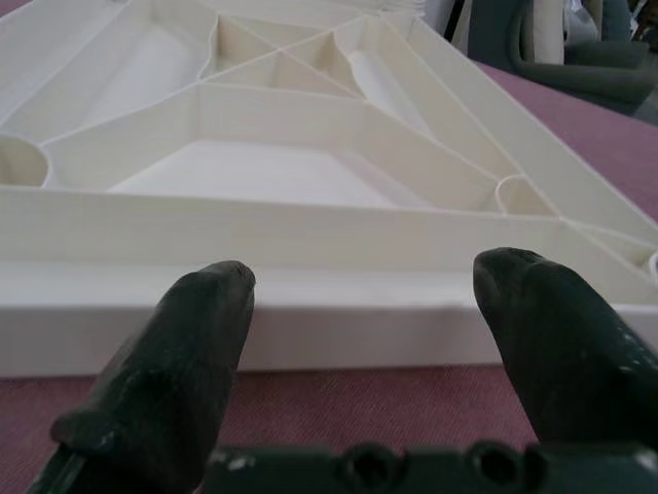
depth to point (616, 136) (centimetres): 35.1
depth to point (518, 279) (centimetres): 8.4
depth to point (328, 342) (centimetres): 10.8
